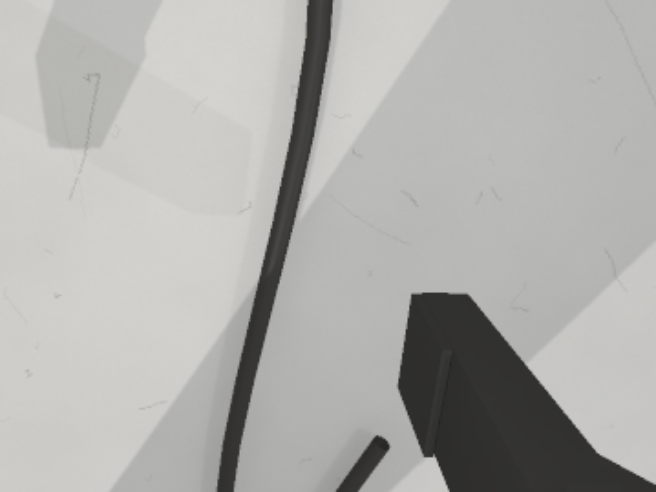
What is the projected distance from the fingertips to the spot at (x=136, y=417) along the approach direction?
3.9 centimeters.
Determine the left-right offset of the spot at (x=417, y=15) from the fingertips.
Right by 4.8 centimeters.
Please report the left/right offset of the spot at (x=136, y=417) from the gripper.
Left by 2.0 centimeters.
how far do I still have to push forward to be even with the spot at (x=417, y=15)
3.2 centimeters.
